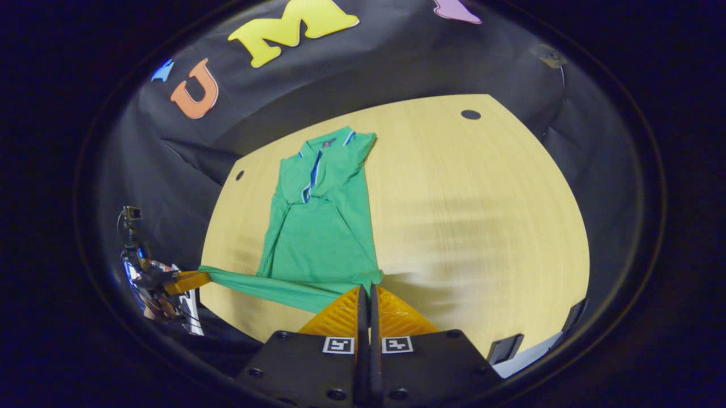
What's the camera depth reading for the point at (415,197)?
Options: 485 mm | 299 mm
299 mm

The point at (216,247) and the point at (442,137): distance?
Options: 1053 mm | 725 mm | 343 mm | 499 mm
725 mm

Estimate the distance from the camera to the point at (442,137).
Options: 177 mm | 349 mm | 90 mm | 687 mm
349 mm

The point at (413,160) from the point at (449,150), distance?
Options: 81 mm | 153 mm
81 mm

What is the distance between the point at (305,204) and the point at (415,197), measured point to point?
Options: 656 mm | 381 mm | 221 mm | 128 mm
221 mm

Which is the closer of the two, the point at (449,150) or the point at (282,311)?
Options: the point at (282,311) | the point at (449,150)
the point at (282,311)

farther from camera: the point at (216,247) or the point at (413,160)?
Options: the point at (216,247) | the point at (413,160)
the point at (216,247)

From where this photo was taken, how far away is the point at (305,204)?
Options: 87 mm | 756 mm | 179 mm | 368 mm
368 mm

